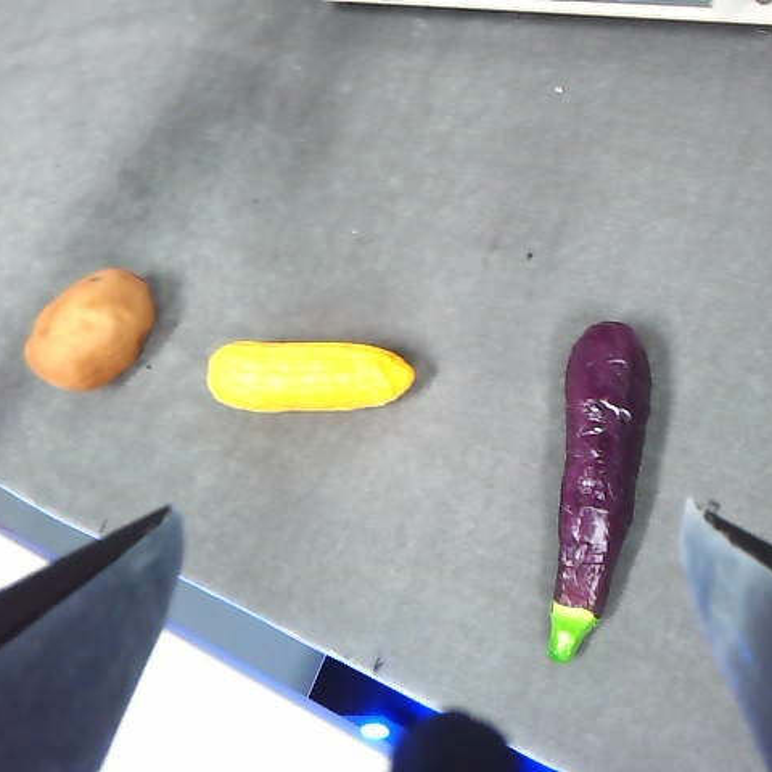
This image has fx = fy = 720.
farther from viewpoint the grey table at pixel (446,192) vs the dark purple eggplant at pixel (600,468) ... The grey table
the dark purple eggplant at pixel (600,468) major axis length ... 152 mm
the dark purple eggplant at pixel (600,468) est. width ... 36 mm
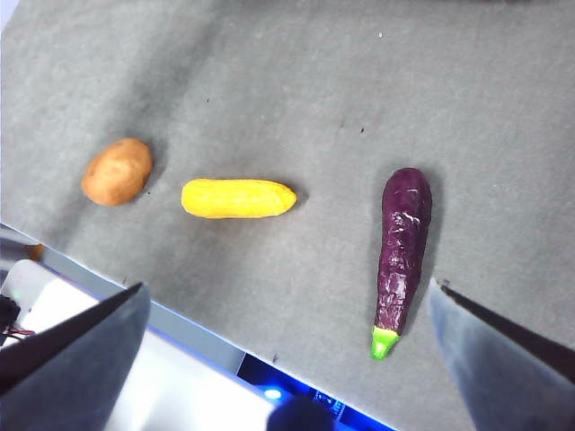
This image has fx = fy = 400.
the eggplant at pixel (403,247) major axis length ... 152 mm
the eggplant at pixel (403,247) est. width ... 37 mm
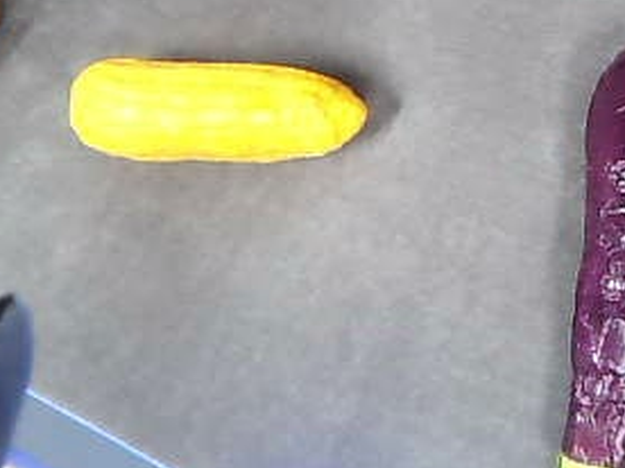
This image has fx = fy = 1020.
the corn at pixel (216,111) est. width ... 40 mm
